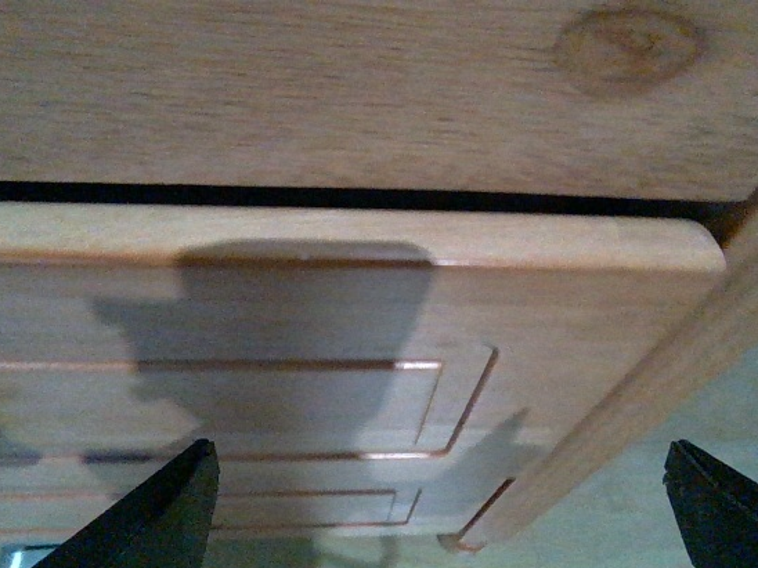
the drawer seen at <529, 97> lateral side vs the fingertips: right
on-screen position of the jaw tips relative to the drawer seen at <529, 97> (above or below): below
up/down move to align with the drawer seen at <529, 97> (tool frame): up 60 millimetres
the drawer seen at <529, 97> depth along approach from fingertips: 17 millimetres
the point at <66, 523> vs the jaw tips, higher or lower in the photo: lower
